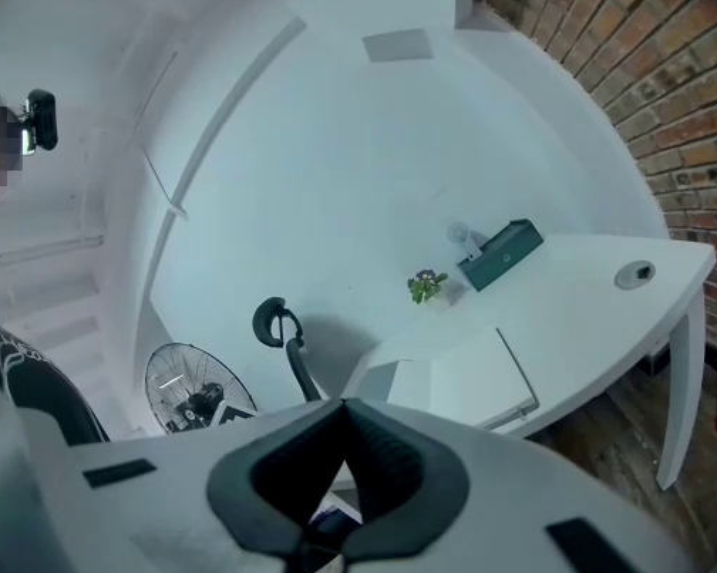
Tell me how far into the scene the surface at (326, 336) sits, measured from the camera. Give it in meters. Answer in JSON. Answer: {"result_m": 0.915}
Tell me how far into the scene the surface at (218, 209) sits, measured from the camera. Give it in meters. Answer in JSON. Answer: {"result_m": 0.942}
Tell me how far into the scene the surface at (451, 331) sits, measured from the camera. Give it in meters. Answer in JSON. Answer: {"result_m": 0.503}
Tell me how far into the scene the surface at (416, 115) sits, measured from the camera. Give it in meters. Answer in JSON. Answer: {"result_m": 0.614}
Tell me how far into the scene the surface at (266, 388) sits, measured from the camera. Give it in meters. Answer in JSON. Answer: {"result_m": 1.129}
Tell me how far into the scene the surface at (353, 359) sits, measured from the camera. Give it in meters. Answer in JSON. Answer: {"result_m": 0.901}
